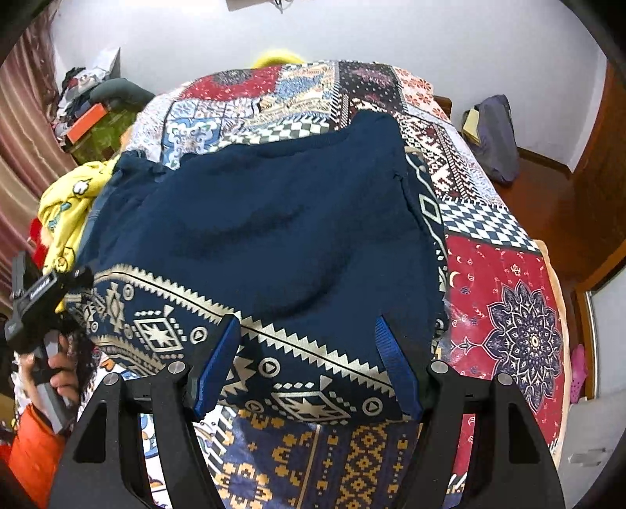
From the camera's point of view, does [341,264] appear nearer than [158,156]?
Yes

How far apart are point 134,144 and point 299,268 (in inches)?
20.60

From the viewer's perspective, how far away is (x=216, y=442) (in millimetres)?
126

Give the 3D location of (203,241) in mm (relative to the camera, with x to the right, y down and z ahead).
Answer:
(-65, -11, 145)

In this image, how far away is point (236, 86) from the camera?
0.460 meters

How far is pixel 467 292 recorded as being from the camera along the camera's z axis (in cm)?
16.4

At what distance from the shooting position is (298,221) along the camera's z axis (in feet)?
0.485

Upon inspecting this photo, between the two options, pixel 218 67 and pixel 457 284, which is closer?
pixel 457 284

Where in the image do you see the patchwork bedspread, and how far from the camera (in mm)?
[504,273], 170 mm

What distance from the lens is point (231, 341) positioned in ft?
0.318

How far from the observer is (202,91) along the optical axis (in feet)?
1.439

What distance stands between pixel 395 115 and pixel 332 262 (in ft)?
1.253

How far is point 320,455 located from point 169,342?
124 millimetres

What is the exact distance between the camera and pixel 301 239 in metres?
0.141

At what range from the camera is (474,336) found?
0.144 m

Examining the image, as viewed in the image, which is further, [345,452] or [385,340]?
[345,452]

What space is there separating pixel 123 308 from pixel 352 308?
0.538ft

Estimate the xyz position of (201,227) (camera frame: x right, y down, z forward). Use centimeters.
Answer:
(-6.7, -2.1, 14.6)

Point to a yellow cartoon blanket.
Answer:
(67,203)

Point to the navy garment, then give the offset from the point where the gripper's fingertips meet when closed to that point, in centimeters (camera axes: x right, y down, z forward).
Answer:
(274,242), offset (-1.9, -4.7, 1.6)
